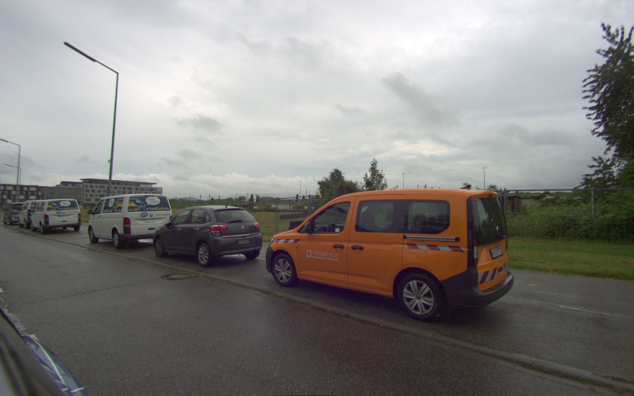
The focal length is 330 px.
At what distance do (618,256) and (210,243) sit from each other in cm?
1098

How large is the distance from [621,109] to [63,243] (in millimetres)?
31007

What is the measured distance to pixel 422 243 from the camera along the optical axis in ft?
14.4

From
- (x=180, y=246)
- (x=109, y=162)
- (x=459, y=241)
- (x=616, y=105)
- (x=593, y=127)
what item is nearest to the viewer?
(x=459, y=241)

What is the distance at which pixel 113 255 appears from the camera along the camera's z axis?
36.0 feet

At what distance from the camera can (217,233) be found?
8.18 meters

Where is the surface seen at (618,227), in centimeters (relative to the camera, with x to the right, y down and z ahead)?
(1197, 116, 1289)

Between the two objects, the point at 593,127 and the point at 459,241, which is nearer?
the point at 459,241

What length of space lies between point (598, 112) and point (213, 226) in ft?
80.9

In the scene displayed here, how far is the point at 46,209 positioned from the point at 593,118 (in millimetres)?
34894

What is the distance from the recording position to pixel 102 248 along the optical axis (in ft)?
40.9

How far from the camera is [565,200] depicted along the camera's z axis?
24.1m

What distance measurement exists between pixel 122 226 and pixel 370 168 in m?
17.2

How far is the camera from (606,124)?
20.2 meters

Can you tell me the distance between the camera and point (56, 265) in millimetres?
8698

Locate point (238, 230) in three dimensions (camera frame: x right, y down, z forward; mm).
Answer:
(-1881, 841, 8450)

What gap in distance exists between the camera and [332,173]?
60695 millimetres

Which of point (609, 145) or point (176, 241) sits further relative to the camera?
point (609, 145)

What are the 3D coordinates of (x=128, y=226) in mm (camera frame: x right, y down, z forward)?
(-6502, 1013, 11688)

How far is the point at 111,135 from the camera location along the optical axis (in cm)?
1706

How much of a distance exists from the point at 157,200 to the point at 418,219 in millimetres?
10861

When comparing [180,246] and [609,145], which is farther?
[609,145]

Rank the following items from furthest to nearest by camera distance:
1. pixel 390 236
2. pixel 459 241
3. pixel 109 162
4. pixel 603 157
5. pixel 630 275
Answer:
pixel 603 157 → pixel 109 162 → pixel 630 275 → pixel 390 236 → pixel 459 241
